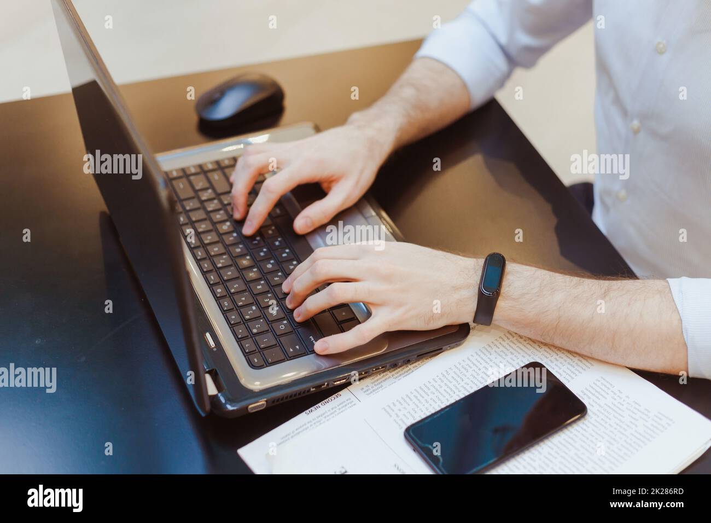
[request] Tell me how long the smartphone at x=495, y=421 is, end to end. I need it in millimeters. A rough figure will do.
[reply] 136 mm
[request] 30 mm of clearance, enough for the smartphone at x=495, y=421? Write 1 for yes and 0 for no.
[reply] 0
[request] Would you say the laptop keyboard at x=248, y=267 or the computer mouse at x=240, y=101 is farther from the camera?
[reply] the computer mouse
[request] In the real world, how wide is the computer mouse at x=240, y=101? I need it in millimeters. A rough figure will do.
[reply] 53 mm
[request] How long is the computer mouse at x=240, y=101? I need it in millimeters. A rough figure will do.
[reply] 96 mm
